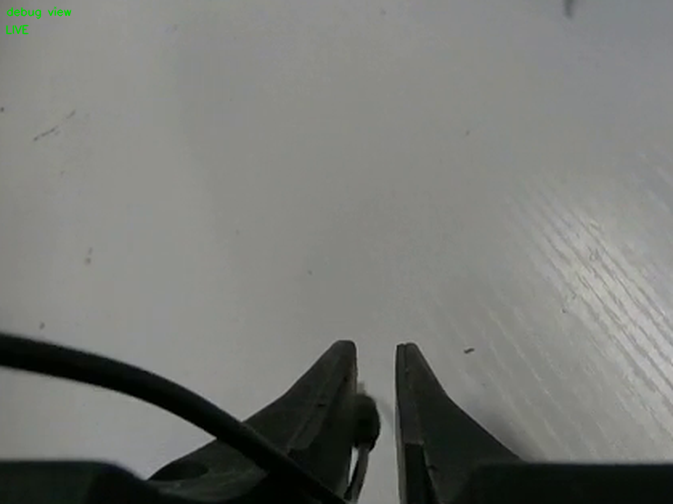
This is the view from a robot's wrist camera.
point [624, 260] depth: 153mm
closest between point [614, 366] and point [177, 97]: Point [614, 366]
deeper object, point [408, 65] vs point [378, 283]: Point [408, 65]
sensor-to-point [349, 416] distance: 134mm
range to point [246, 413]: 211mm
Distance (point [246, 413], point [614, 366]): 120mm
